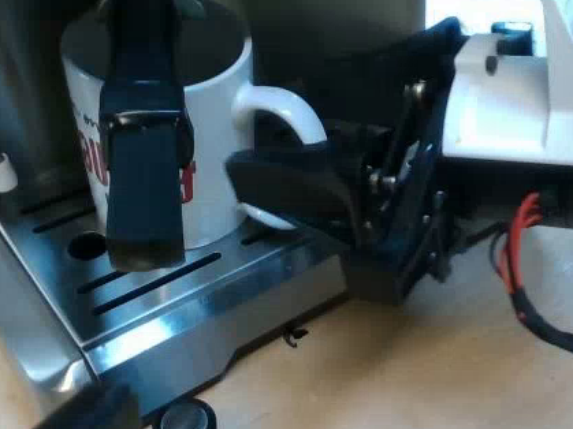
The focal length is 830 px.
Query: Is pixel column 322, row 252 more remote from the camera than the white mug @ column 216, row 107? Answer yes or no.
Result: Yes
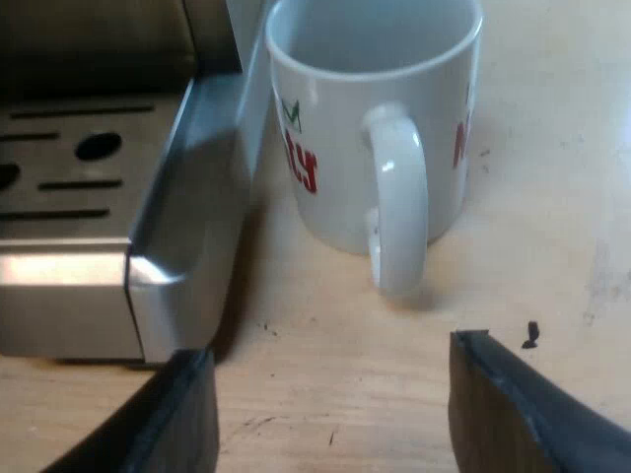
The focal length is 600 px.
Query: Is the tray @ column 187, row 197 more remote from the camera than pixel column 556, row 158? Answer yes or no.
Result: No
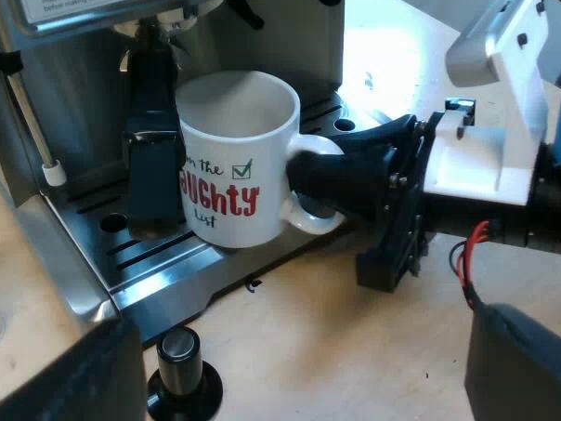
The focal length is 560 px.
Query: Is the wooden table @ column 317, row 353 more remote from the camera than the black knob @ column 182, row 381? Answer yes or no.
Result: Yes
